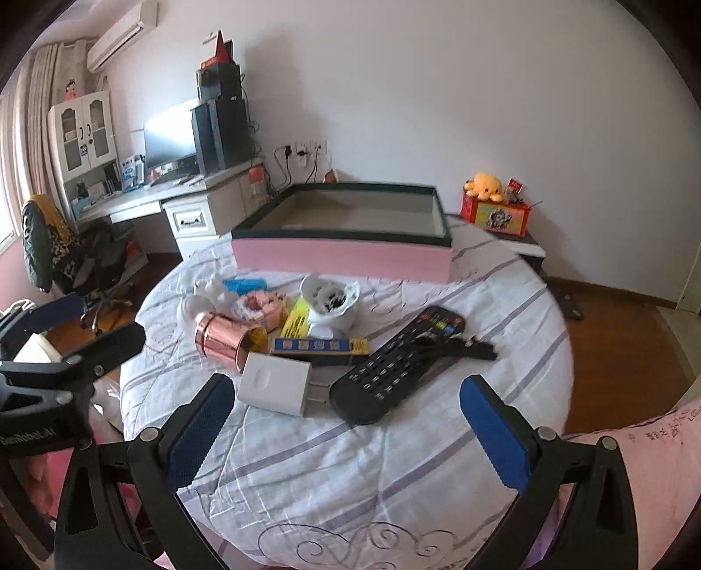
What's the distance to the rose-gold tin at column 219, row 339 from the camera position? Round it. -> 8 in.
What depth does the camera see the pink box at column 342, row 257 at? Round it. -> Approximately 13 in.
Guess how far the black remote at column 397, row 366 is from the lens. Round it. -> The depth is 8 in.
Need depth of the white cup at column 331, row 298 from the camera. Round it. -> It's 10 in away.
How far off is the spot at column 424, row 420 from whoever took this picture? Round it. -> Around 7 in.
how much deeper in the frame is the spot at column 312, row 144 than the yellow plush at column 484, row 184
Round it. -> 9 in more distance.
If I'm looking through this camera, how far away is the spot at column 388, row 88? Round it. -> Depth: 40 in.
Distance from camera: which is greater, the white charger block at column 276, row 384 or the spot at column 296, row 137? -> The spot at column 296, row 137, it's more distant.
